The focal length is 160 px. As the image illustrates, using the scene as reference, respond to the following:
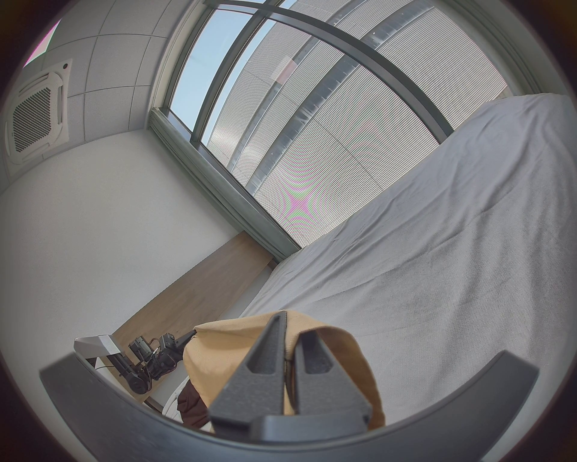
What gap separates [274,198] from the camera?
1357mm

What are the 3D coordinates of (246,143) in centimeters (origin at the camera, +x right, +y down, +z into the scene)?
(-36.8, -77.7, 123.7)

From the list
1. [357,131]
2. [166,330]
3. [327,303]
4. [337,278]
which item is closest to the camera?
[327,303]

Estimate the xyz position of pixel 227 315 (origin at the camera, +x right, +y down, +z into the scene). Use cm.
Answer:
(-42.7, 58.9, 97.2)

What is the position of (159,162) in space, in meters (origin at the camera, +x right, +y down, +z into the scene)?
(-1.453, -0.769, 1.350)

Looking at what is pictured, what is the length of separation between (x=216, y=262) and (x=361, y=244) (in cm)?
105.5

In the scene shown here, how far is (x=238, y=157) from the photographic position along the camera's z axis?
4.401 feet

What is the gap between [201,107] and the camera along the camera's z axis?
46.28 inches

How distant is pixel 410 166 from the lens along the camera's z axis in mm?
805

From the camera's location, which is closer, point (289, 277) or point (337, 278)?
point (337, 278)

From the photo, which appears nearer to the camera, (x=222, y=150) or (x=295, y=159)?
(x=295, y=159)

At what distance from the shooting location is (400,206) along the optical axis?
19.81 inches

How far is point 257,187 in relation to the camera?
54.73 inches

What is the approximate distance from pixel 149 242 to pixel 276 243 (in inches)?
41.42

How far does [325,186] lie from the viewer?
1120 mm

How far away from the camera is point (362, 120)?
817 mm

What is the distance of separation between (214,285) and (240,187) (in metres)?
0.914

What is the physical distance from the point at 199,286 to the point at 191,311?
181 mm

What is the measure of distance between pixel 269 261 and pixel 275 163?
87.1 cm

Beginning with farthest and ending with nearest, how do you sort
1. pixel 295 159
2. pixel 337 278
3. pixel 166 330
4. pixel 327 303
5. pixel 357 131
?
pixel 295 159, pixel 357 131, pixel 166 330, pixel 337 278, pixel 327 303

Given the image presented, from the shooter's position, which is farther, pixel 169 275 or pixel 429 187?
pixel 169 275

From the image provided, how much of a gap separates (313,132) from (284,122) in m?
0.243

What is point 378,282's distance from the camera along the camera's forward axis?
0.319 m
